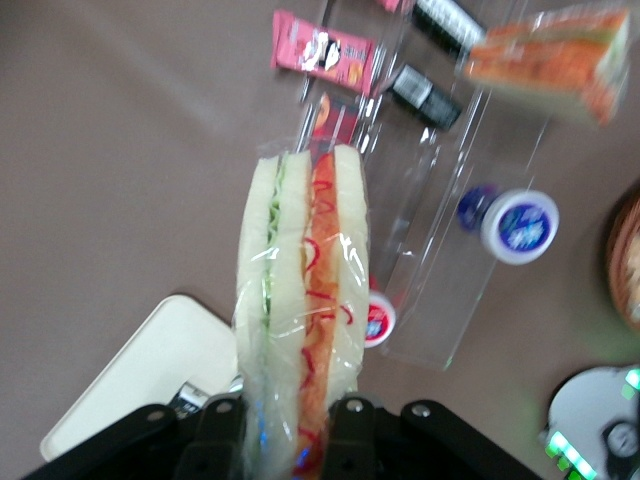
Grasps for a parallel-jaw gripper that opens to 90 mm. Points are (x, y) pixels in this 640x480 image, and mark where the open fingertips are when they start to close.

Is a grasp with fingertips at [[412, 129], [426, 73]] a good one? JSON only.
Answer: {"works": true}

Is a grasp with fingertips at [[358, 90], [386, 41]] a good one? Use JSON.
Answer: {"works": false, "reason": "misses"}

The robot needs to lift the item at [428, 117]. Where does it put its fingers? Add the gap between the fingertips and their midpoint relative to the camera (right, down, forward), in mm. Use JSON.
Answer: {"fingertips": [[402, 122], [434, 77]], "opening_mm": 53, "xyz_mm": [94, -141, 387]}

